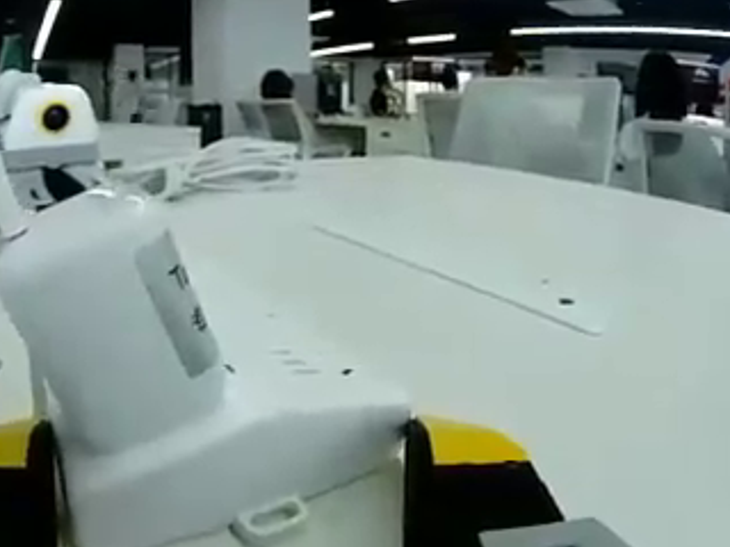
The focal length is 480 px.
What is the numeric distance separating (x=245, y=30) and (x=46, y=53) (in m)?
2.42

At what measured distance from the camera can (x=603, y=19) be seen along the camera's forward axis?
197.75 inches

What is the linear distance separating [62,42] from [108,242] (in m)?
5.98

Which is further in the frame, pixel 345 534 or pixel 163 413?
pixel 345 534

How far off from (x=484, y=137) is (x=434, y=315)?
977 mm

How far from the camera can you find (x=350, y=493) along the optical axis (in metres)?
0.13

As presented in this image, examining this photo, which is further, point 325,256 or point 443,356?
point 325,256

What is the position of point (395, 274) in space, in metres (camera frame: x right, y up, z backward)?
(0.020, -0.001, -0.305)

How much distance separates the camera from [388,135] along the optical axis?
318.5 cm

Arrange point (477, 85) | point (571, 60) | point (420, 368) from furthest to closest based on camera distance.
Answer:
point (571, 60) > point (477, 85) > point (420, 368)

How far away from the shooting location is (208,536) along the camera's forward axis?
0.10 metres

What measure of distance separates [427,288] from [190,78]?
569.3 cm

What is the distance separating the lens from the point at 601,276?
0.32m

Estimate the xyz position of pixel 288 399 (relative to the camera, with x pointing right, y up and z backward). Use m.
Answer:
(-0.017, -0.030, -0.111)

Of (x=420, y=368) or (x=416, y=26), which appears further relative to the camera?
(x=416, y=26)

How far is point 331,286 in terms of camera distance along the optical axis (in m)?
0.28

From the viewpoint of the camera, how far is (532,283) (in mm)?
299

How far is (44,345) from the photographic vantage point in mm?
77

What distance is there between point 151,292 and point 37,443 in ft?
0.14

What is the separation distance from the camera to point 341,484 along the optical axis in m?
0.13

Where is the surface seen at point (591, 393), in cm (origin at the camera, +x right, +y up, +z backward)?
(9.6, -4.9, -18.0)

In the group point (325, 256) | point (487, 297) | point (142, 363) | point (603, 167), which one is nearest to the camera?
point (142, 363)

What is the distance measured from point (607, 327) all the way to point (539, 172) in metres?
0.85
